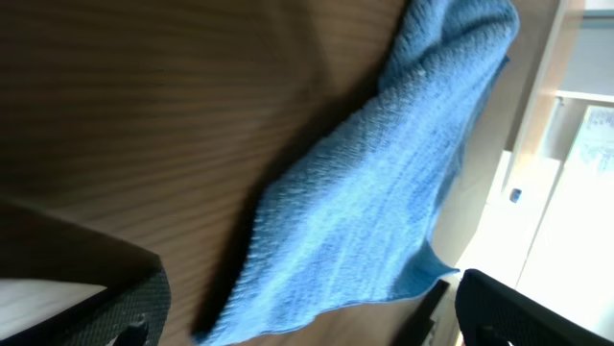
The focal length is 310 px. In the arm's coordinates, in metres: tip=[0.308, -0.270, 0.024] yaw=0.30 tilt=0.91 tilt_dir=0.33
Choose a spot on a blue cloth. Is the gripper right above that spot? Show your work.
Blue cloth: pixel (342, 254)
Spot straight below the gripper: (229, 238)
Offset right in the image ≈ 0.076 m
Offset up in the image ≈ -0.053 m
Image right, in the arm's axes = (cos(yaw), sin(yaw)) = (cos(0.30), sin(0.30)) = (0.955, 0.296)
Image up, in the arm's axes = (-sin(yaw), cos(yaw)) = (-0.296, 0.955)
Move = offset right × image right + offset up × image up = 0.076 × (0.955, 0.296) + (-0.053) × (-0.296, 0.955) = (0.088, -0.028) m
New position = tip + move = (0.308, -0.270) + (0.088, -0.028) = (0.396, -0.298) m
Length of the move = √(0.088² + (-0.028)²) = 0.092 m
Lined up (within 0.02 m)? 0.092 ≥ 0.02, so no
